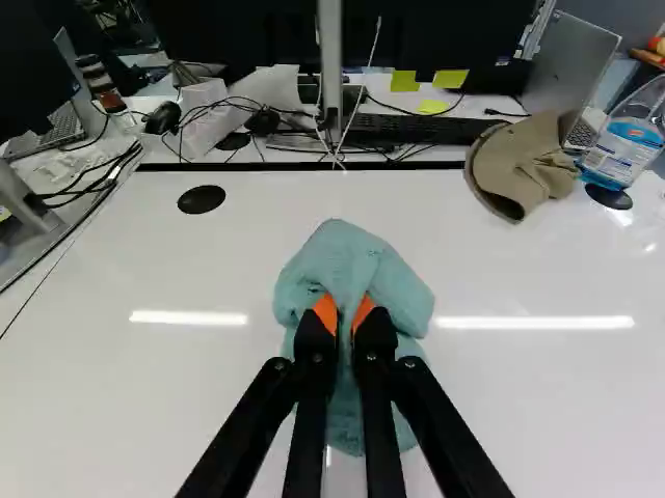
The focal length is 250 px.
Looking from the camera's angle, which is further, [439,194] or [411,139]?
[411,139]

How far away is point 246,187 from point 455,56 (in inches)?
20.94

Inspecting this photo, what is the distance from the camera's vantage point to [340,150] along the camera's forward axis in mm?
576

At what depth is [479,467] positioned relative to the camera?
80 millimetres

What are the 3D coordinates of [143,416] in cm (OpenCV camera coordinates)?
(-20.9, 16.7, 25.5)

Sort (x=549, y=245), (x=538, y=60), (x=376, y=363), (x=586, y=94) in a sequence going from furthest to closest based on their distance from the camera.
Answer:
(x=538, y=60) → (x=586, y=94) → (x=549, y=245) → (x=376, y=363)

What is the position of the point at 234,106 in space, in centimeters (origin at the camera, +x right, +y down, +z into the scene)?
(-27.1, -38.4, 61.9)

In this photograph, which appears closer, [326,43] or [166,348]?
[166,348]

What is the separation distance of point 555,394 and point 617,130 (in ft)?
1.691

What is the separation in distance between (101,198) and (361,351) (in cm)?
70.5

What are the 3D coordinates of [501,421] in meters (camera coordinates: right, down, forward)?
(0.170, 0.174, 0.259)

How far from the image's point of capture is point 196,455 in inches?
9.31

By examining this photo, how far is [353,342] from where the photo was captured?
0.136 meters

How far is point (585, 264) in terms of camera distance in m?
0.390

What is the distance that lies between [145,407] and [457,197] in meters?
0.575

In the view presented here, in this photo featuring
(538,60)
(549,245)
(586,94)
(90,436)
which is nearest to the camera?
(90,436)

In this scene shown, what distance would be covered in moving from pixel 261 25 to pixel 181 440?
68.6 cm

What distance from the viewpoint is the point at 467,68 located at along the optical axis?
55.4 centimetres

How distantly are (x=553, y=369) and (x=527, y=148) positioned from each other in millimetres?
481

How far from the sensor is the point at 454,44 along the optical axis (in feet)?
1.680

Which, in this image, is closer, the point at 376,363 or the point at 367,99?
the point at 376,363

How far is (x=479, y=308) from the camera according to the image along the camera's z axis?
0.344m

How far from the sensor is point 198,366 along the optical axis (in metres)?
0.289
